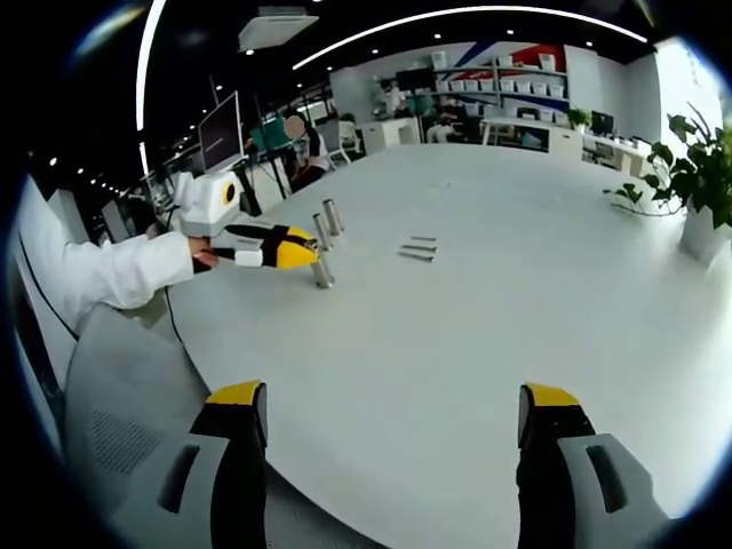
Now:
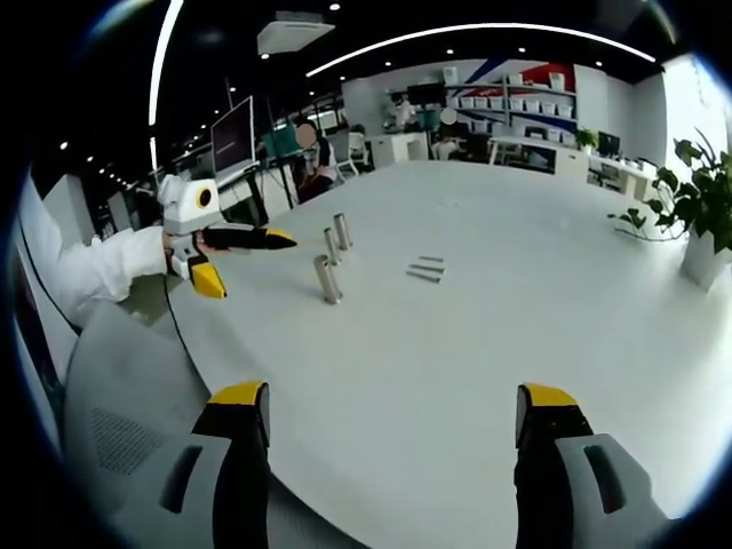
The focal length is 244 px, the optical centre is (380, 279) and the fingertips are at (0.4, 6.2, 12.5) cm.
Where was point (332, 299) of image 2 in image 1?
[324, 283]
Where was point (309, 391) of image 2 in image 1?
[304, 382]
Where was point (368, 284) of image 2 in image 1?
[360, 267]
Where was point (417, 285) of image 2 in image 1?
[410, 266]
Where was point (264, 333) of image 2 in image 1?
[258, 325]
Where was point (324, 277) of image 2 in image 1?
[315, 263]
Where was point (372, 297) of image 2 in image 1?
[364, 281]
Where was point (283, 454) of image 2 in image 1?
[282, 449]
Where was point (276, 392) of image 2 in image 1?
[272, 385]
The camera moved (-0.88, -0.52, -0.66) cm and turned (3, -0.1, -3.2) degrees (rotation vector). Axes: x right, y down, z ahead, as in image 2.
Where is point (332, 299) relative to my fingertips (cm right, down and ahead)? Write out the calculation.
In image 1: (324, 283)
Lens distortion: small
With the camera's turn undone = (324, 283) rotated by (-3, 0.1, 3.2) degrees = (324, 293)
Disparity in x = 324 - 332 = -8 px, too small to triangulate
Estimated depth ≈ 31.5 cm
Right of the camera ≈ -6.4 cm
Down from the camera ≈ 2.5 cm
Offset = (right, down, depth) - fingertips = (-6.4, 2.5, 31.5) - (0.4, 6.2, 12.5) = (-6.8, -3.7, 19.0) cm
Between the fingers? no
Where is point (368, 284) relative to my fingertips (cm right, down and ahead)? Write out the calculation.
In image 1: (360, 267)
Lens distortion: small
With the camera's turn undone = (360, 267) rotated by (-3, 0.1, 3.2) degrees = (361, 279)
Disparity in x = 361 - 368 = -7 px, too small to triangulate
Estimated depth ≈ 34.2 cm
Right of the camera = (x - centre x) × depth / focal length = (368 - 380) × 34.2 / 244 = -1.7 cm
Down from the camera = (y - centre y) × depth / focal length = (284 - 279) × 34.2 / 244 = 0.7 cm
Offset = (right, down, depth) - fingertips = (-1.7, 0.7, 34.2) - (0.4, 6.2, 12.5) = (-2.1, -5.5, 21.7) cm
Between the fingers? no
